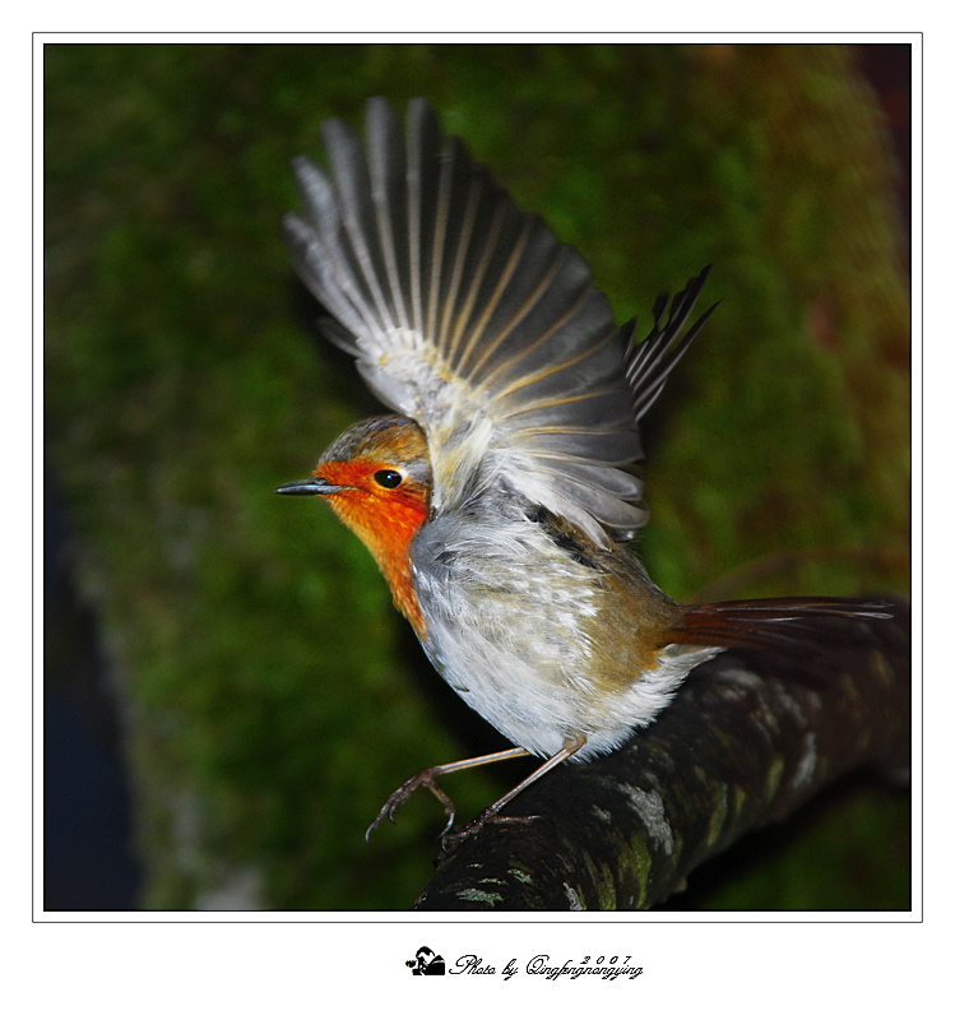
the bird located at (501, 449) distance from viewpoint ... 20.8 centimetres
